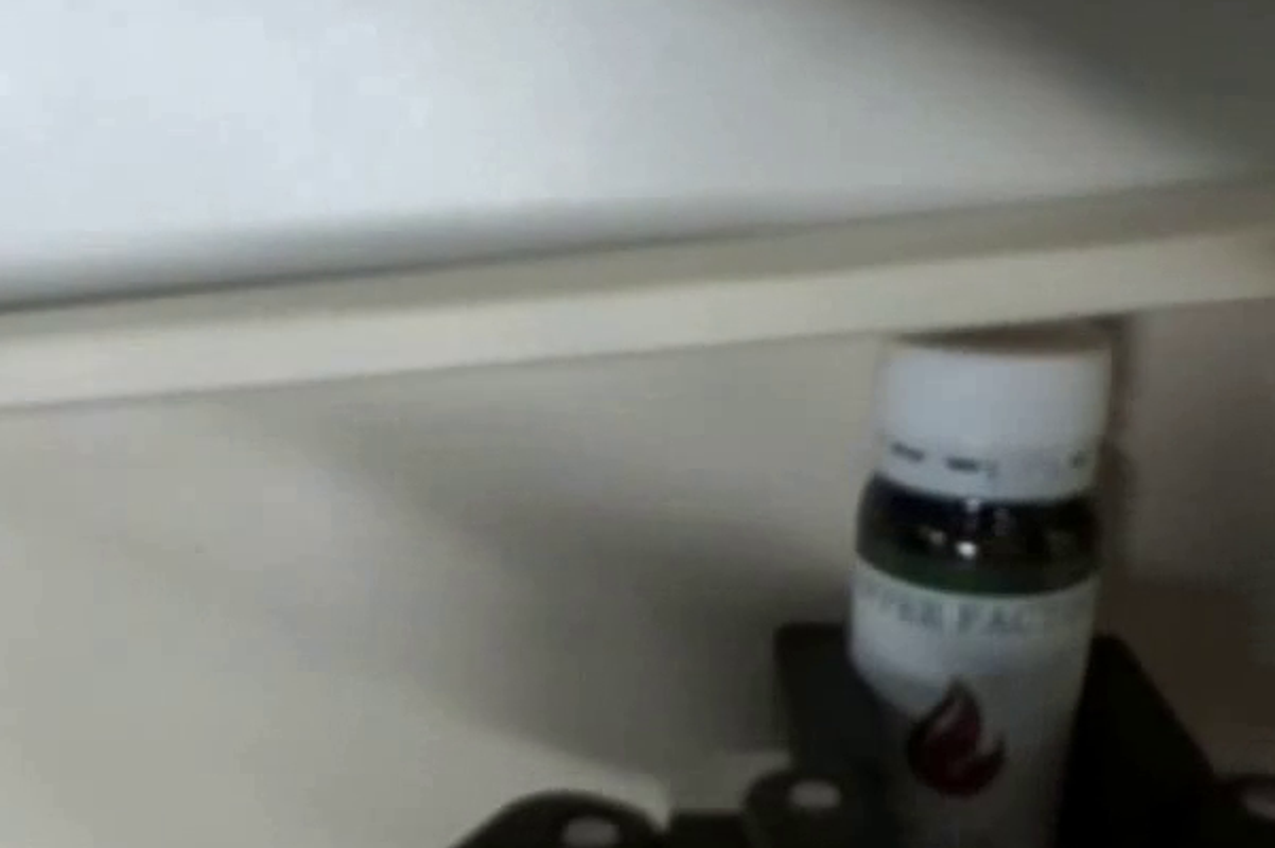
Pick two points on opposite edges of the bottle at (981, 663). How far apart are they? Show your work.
True size ≈ 2.3 cm
Edges: (847, 651), (1085, 673)
Size in pixels = √((1085 - 847)² + (673 - 651)²) = 239 px
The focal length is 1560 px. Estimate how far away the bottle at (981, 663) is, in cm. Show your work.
Depth = focal length × true size / size in pixels = 1560 × 2.3 / 239 = 15.0 cm
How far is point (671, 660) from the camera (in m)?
0.17
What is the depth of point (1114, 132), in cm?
15.6
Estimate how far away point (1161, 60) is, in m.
0.15
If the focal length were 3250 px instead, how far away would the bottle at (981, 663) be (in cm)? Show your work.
Depth = focal length × true size / size in pixels = 3250 × 2.3 / 239 = 31.3 cm
